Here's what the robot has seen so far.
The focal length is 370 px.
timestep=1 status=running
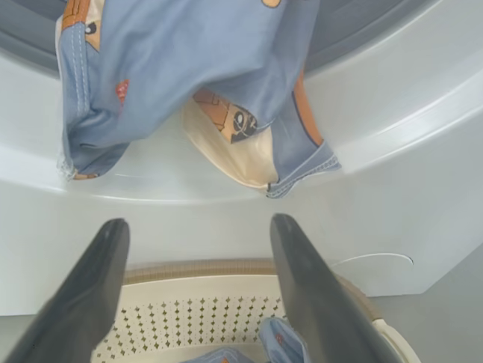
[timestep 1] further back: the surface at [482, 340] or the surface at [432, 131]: The surface at [482, 340].
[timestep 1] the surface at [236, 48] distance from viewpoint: 14.1 cm.
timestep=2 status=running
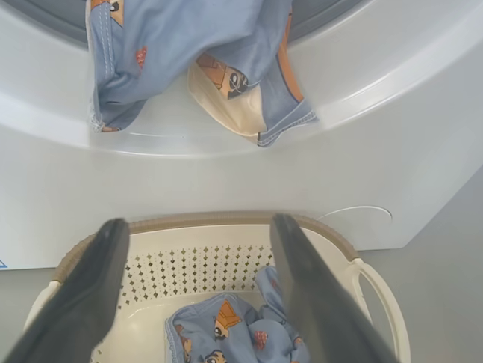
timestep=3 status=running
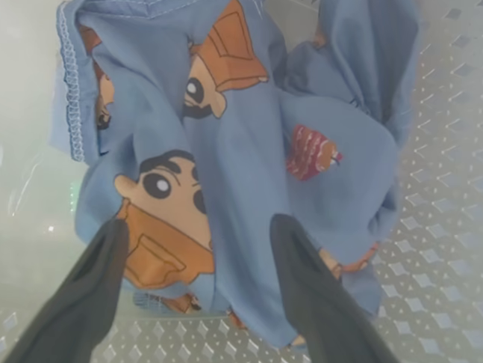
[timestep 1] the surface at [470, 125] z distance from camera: 22.9 cm.
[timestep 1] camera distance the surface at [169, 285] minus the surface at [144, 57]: 16.3 cm.
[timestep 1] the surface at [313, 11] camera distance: 14.9 cm.
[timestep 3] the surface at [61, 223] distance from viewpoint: 16.0 cm.
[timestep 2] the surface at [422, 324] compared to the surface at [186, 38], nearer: The surface at [186, 38].
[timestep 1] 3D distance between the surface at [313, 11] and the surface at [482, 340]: 42.3 cm.
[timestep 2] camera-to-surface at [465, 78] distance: 26.9 cm.
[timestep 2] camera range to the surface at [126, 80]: 21.1 cm.
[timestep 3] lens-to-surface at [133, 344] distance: 16.6 cm.
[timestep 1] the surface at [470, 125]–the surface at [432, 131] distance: 2.2 cm.
